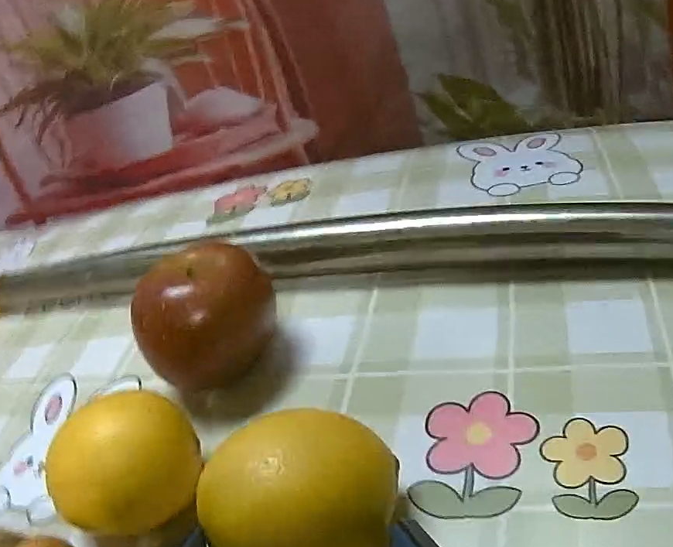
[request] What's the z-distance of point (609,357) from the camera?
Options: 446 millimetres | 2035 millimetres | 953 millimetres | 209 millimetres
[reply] 209 millimetres
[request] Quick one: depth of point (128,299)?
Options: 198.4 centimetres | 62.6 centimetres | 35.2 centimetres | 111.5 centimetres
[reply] 35.2 centimetres
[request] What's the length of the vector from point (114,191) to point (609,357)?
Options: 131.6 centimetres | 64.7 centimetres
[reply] 64.7 centimetres
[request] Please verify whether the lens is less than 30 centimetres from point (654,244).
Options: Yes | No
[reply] Yes
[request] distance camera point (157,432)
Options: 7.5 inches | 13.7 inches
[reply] 7.5 inches
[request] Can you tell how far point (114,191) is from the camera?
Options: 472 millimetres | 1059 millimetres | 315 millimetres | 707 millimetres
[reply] 707 millimetres
